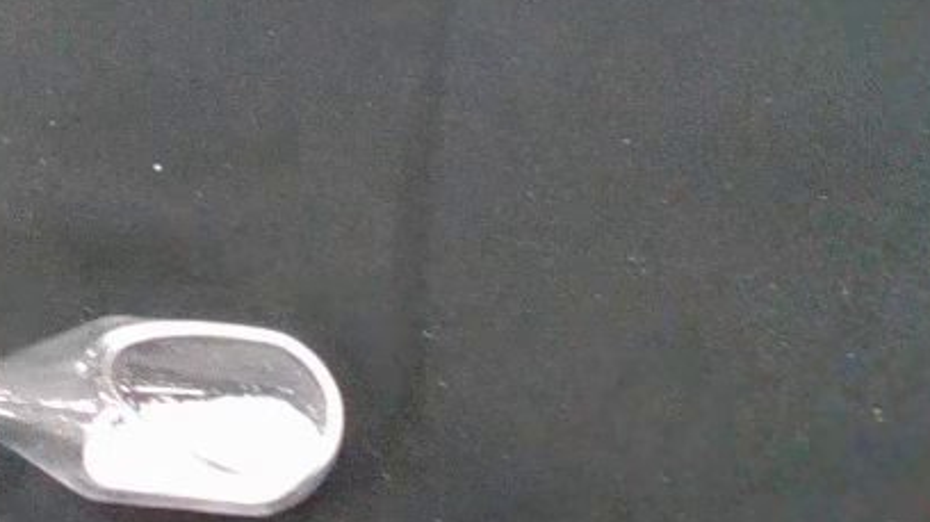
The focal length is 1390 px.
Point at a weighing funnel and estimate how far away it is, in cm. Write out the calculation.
Location: (142, 420)
Edge pixels: (65, 486), (81, 327)
Span in pixels = √((81 - 65)² + (486 - 327)²) = 160 px
True span ≈ 3.1 cm
Distance = focal length × true span / span in pixels = 1390 × 3.1 / 160 = 26.9 cm
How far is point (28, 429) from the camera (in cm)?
26.7
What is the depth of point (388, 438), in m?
0.280
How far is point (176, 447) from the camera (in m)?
0.268
